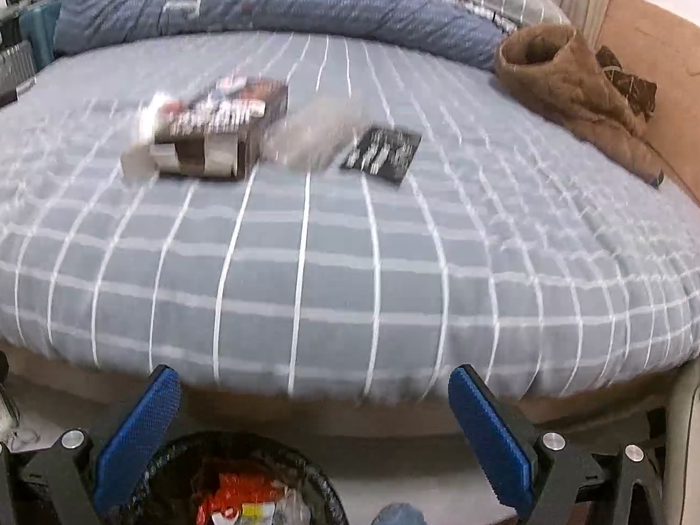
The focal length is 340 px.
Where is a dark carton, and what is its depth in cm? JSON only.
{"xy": [223, 128], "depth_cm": 25.1}
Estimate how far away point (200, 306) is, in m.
0.20
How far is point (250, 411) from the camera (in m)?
0.31
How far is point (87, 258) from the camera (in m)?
0.21
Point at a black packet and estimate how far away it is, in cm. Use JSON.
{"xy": [383, 155], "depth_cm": 31.6}
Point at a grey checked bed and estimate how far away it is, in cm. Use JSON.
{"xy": [309, 261], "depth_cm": 21.4}
